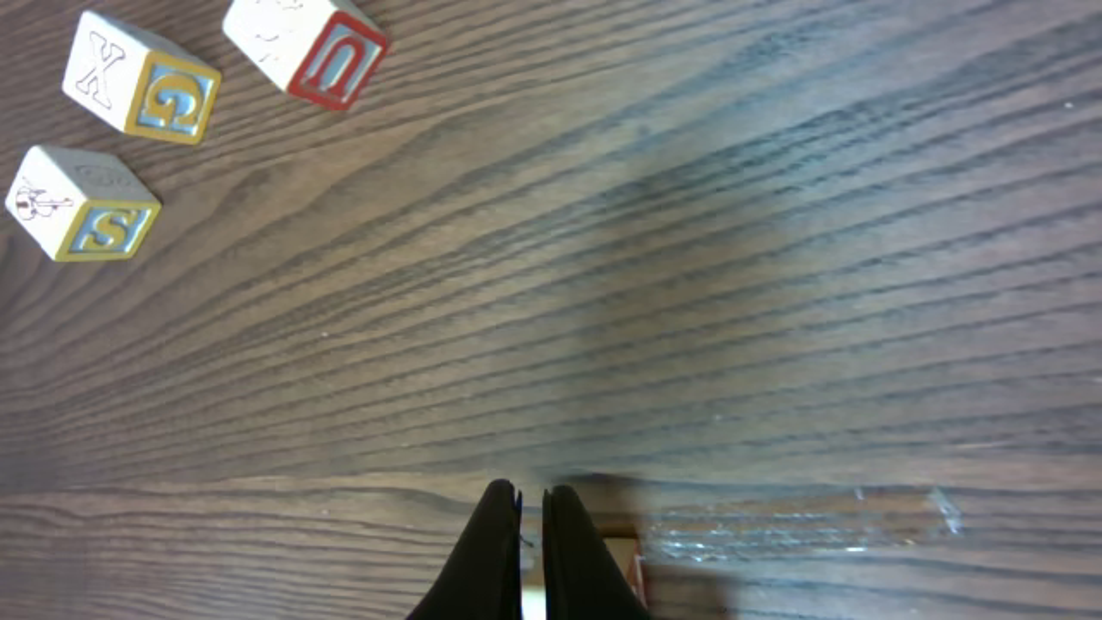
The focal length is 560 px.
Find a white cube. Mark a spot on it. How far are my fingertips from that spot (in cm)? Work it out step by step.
Where the fingertips would meet: pixel (544, 513), depth ≈ 9.5 cm
White cube: pixel (81, 204), depth ≈ 19.7 cm
Forward = object depth − fingertip depth = 19.7 − 9.5 = 10.2 cm
Right of the fingertips ≈ -16.5 cm
Down from the fingertips ≈ -7.2 cm
Distance = √(forward² + right² + down²) = √(10.2² + (-16.5)² + (-7.2)²) = 20.7 cm
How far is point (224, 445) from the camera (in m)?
0.230
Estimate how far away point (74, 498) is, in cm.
26.3
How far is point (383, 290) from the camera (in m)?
0.199
